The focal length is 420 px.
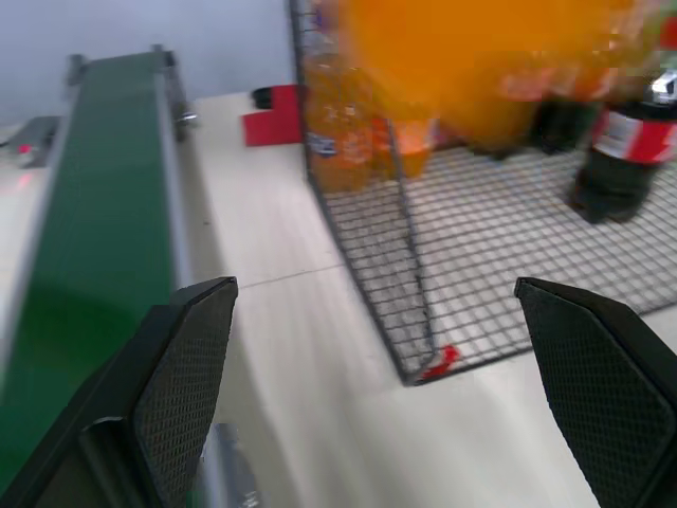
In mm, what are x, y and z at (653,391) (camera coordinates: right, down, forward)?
(46, 20, 61)

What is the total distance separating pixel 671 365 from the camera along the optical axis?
0.06m

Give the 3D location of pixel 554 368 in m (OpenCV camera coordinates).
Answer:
(0.045, 0.024, 0.086)

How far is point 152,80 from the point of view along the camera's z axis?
1.510 feet

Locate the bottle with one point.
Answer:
(424, 41)

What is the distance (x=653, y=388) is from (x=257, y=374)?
248 millimetres

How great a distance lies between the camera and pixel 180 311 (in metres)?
0.07

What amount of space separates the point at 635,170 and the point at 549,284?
0.996ft

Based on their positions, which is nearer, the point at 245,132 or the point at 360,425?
the point at 360,425

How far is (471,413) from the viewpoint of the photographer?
0.852 ft

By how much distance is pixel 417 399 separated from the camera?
10.50 inches

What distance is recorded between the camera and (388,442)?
9.74 inches

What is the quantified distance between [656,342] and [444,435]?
20.6 centimetres

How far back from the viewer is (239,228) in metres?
0.39

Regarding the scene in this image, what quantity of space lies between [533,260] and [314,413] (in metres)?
0.22

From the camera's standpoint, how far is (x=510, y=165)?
0.45 meters

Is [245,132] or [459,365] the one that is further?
[245,132]

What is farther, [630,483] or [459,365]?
[459,365]
